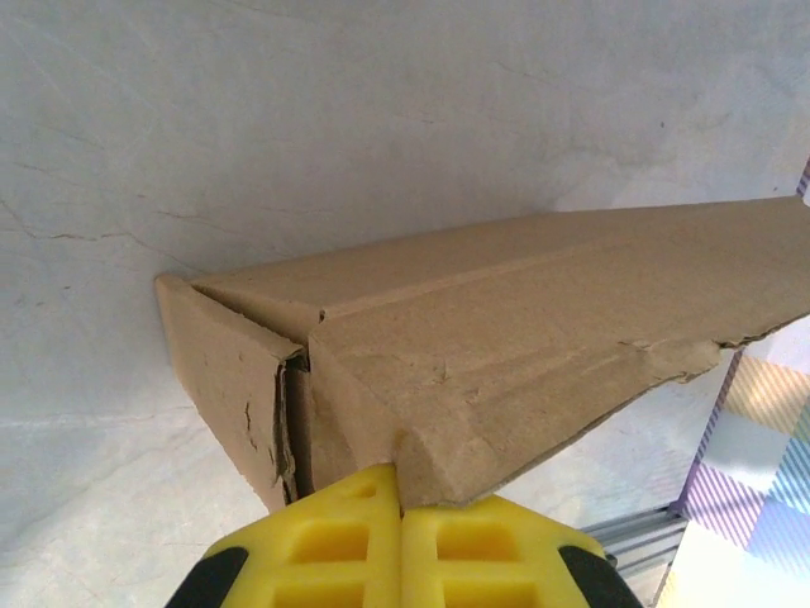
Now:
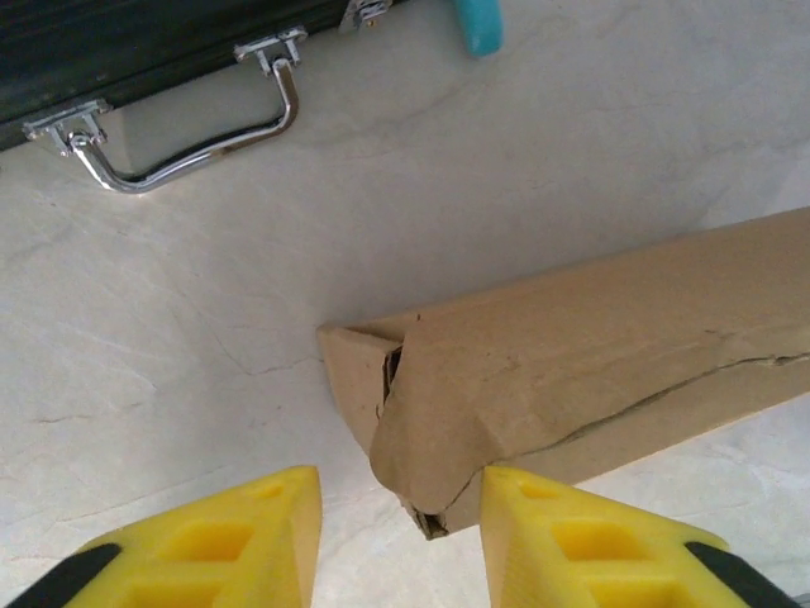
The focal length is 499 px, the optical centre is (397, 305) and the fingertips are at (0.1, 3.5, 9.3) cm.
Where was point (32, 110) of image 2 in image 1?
out of view
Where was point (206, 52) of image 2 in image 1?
out of view
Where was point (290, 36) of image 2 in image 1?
out of view
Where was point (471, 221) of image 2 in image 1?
[354, 134]
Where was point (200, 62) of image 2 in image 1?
out of view
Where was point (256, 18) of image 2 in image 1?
out of view
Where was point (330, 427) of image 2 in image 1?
[134, 328]
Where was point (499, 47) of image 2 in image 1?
out of view
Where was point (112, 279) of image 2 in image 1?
out of view
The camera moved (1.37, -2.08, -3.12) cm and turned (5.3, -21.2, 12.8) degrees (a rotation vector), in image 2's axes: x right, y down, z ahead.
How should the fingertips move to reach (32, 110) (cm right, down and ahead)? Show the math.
Same point in image 1: out of view, so can't triangulate
Estimated depth ≈ 19.3 cm
Right of the camera ≈ -14.3 cm
Down from the camera ≈ -7.6 cm
Offset = (right, down, depth) − fingertips = (-14.3, -7.6, 19.3) − (0.1, 3.5, 9.3) = (-14.4, -11.1, 10.0) cm
Between the fingers? no
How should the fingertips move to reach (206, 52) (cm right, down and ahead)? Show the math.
Same point in image 1: out of view, so can't triangulate
Estimated depth ≈ 21.3 cm
Right of the camera ≈ -8.3 cm
Down from the camera ≈ -10.9 cm
Offset = (right, down, depth) − fingertips = (-8.3, -10.9, 21.3) − (0.1, 3.5, 9.3) = (-8.4, -14.4, 12.0) cm
Between the fingers? no
